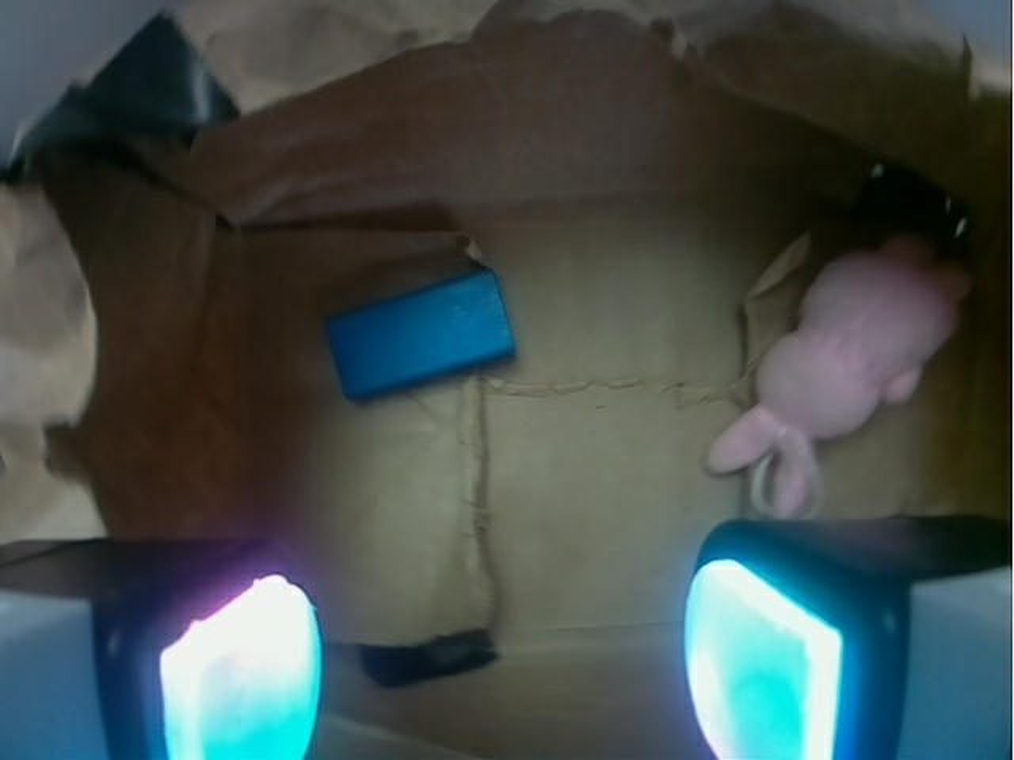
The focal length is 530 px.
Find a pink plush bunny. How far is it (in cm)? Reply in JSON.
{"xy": [846, 364], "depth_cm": 16.7}
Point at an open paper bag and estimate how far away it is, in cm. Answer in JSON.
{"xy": [523, 95], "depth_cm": 16.5}
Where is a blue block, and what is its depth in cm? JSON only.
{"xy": [423, 331], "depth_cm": 20.5}
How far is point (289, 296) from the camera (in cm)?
21.4
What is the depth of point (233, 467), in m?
0.21
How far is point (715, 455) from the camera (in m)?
0.21
